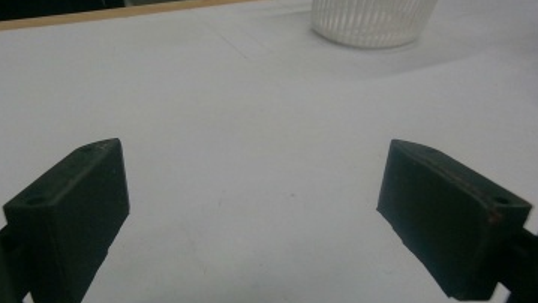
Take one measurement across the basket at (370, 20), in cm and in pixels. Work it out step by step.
True size ≈ 11.5 cm
Edge pixels: (312, 24), (426, 24)
Size in pixels = 426 - 312 = 114 px
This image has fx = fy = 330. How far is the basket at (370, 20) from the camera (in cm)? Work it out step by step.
Depth = focal length × true size / size in pixels = 330 × 11.5 / 114 = 33.3 cm
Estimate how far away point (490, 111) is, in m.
0.26
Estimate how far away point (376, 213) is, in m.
0.18
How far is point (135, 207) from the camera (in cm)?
17.2
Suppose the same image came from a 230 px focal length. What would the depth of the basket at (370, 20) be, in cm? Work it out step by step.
Depth = focal length × true size / size in pixels = 230 × 11.5 / 114 = 23.2 cm
